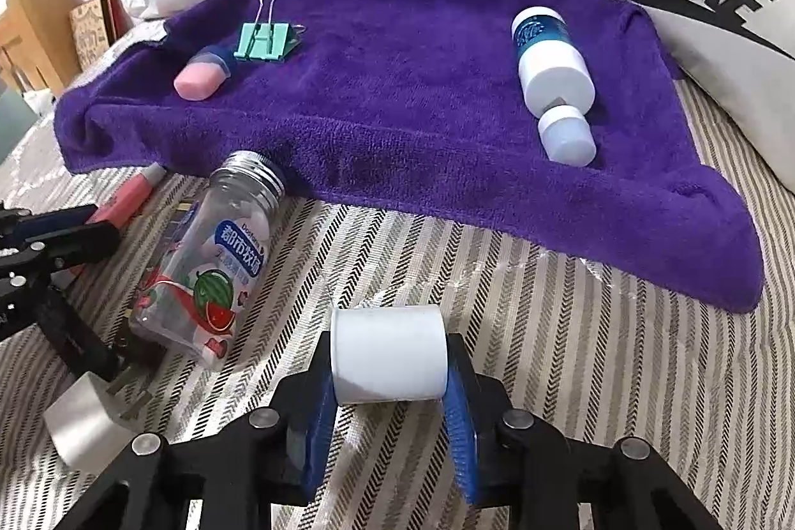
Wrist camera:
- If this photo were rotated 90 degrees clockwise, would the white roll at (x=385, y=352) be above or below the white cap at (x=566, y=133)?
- Above.
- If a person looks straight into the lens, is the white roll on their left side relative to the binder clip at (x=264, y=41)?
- Yes.
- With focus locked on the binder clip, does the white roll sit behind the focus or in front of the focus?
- In front of the focus.
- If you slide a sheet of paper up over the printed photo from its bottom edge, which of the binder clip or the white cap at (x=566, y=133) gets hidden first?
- The white cap.
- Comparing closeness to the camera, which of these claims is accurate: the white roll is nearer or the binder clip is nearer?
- The white roll is nearer.
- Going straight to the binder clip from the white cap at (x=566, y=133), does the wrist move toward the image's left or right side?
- Left.
